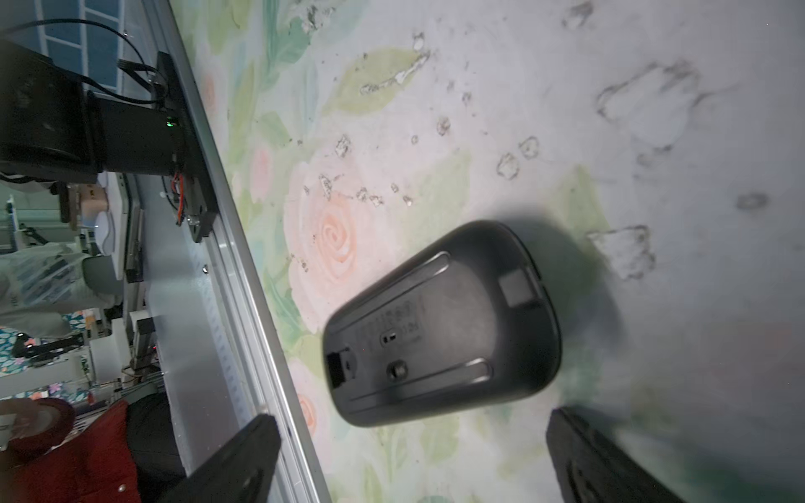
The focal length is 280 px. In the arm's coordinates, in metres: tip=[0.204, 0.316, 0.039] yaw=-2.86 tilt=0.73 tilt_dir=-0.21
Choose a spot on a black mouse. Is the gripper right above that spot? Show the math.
Black mouse: at (444, 326)
Going straight down, the gripper lands at: (421, 407)
Error right in the image: about 0.010 m
Error up in the image: about 0.031 m
Image right, in the arm's axes = (cos(yaw), sin(yaw)) = (cos(-2.86), sin(-2.86)) = (-0.961, -0.278)
Image up, in the arm's axes = (-sin(yaw), cos(yaw)) = (0.278, -0.961)
Move = error right * image right + error up * image up = 0.010 * (-0.961, -0.278) + 0.031 * (0.278, -0.961) = (-0.001, -0.033) m
Goal = tip + move = (0.204, 0.316) + (-0.001, -0.033) = (0.203, 0.283) m
Length of the move = sqrt((-0.001)^2 + (-0.033)^2) = 0.033 m
Lined up (within 0.02 m)? 0.033 >= 0.02, so no
